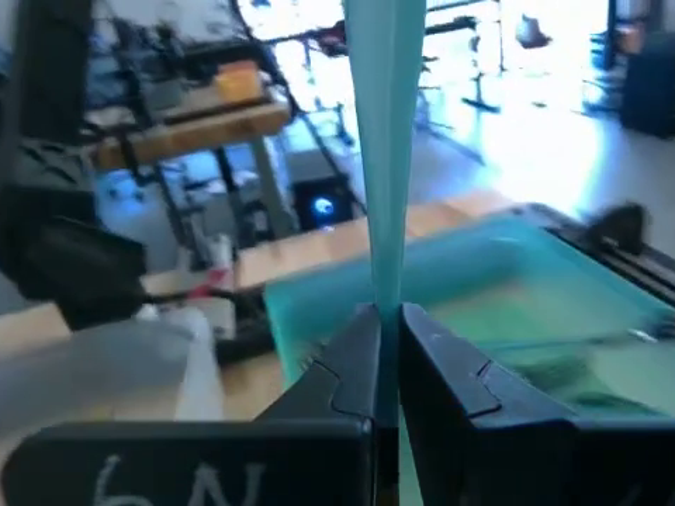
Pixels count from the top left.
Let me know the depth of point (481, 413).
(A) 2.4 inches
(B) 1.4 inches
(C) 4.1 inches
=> (A) 2.4 inches
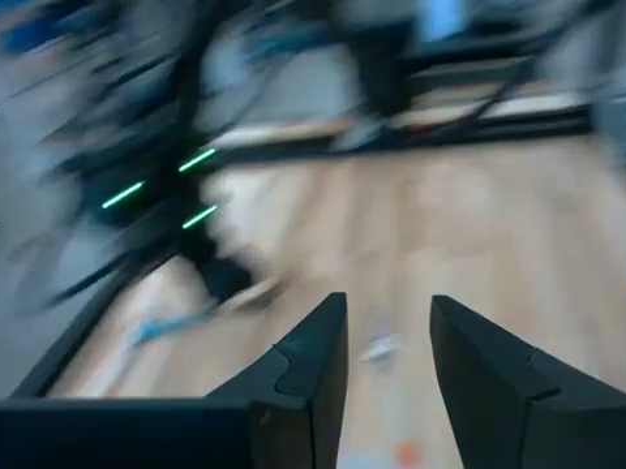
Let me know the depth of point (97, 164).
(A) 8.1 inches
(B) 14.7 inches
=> (B) 14.7 inches
